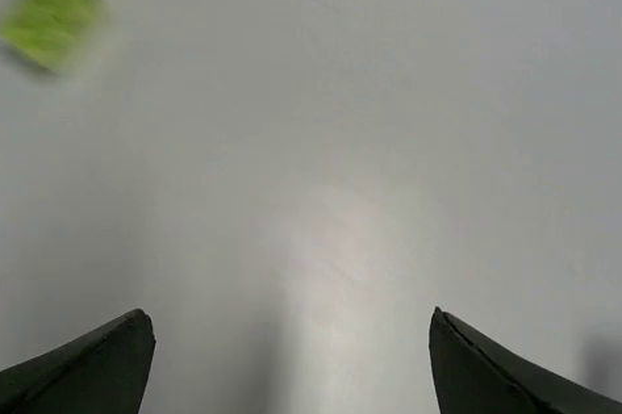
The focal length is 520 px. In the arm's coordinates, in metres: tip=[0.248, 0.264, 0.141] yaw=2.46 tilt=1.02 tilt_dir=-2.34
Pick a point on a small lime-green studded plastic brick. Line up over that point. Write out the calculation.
Small lime-green studded plastic brick: at (53, 16)
Spot straight below the gripper: (264, 326)
Error right in the picture ≈ -0.112 m
Error up in the picture ≈ 0.155 m
Picture right, in the arm's axes = (cos(yaw), sin(yaw)) = (cos(2.46), sin(2.46)) = (-0.777, 0.630)
Picture up, in the arm's axes = (-sin(yaw), cos(yaw)) = (-0.630, -0.777)
Move = error right * picture right + error up * picture up = -0.112 * (-0.777, 0.630) + 0.155 * (-0.630, -0.777) = (-0.011, -0.191) m
Goal = tip + move = (0.248, 0.264) + (-0.011, -0.191) = (0.237, 0.073) m
Length of the move = sqrt((-0.011)^2 + (-0.191)^2) = 0.191 m
Already lined up (within 0.02 m)? 0.191 >= 0.02, so no
